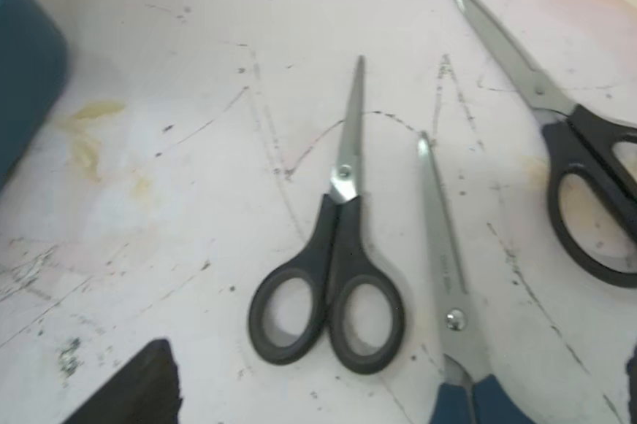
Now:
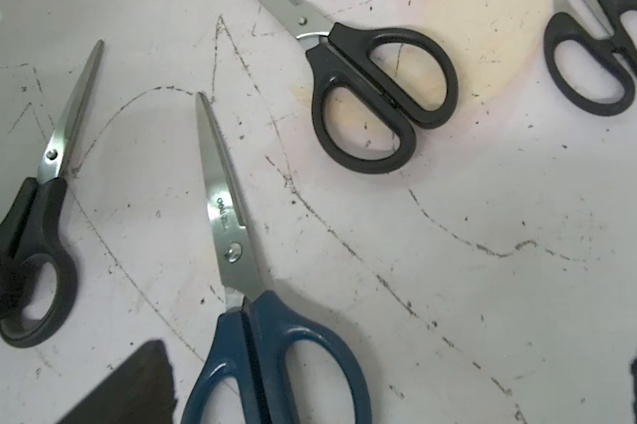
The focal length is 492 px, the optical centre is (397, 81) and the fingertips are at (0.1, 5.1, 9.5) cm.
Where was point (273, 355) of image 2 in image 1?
out of view
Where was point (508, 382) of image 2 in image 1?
out of view
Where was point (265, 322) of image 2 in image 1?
[488, 408]
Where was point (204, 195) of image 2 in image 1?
[423, 245]
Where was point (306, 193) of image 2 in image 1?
[530, 277]
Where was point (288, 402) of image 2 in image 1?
out of view
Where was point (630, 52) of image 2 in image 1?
out of view
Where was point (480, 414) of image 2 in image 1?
out of view
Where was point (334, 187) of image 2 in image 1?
[562, 281]
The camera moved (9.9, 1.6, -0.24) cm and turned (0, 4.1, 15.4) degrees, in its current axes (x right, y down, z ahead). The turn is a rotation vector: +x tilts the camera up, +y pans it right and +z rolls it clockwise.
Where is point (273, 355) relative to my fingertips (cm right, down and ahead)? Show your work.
In image 1: out of view, so can't triangulate
Estimated depth ≈ 17.8 cm
Right of the camera ≈ -4.5 cm
Down from the camera ≈ 9.3 cm
From the fingertips = (right, down, depth) − fingertips = (-4.5, 9.3, 17.8) − (0.1, 5.1, 9.5) = (-4.6, 4.2, 8.3) cm
Between the fingers? no
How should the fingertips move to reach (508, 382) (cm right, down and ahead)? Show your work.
In image 1: out of view, so can't triangulate
Estimated depth ≈ 17.1 cm
Right of the camera ≈ 3.8 cm
Down from the camera ≈ 9.8 cm
From the fingertips = (right, down, depth) − fingertips = (3.8, 9.8, 17.1) − (0.1, 5.1, 9.5) = (3.7, 4.7, 7.6) cm
Between the fingers? no
